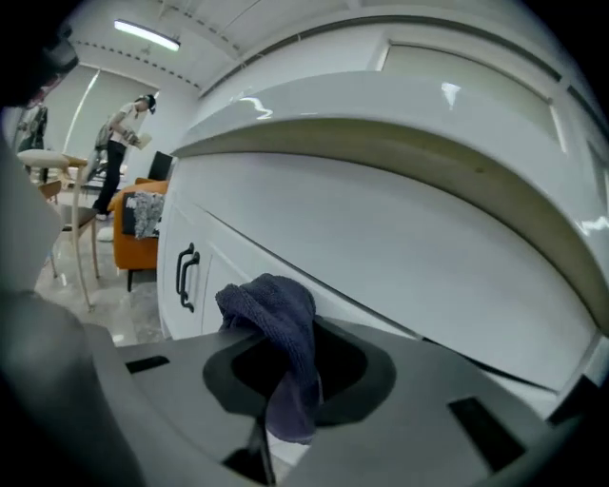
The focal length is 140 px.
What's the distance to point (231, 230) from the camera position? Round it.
Approx. 16 cm.
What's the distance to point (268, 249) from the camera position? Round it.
Approx. 13 cm.
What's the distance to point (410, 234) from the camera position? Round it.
Approx. 8 cm.
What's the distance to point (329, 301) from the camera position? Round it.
Approx. 10 cm.
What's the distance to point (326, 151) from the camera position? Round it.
Approx. 10 cm.
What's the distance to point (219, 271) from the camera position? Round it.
Approx. 17 cm.
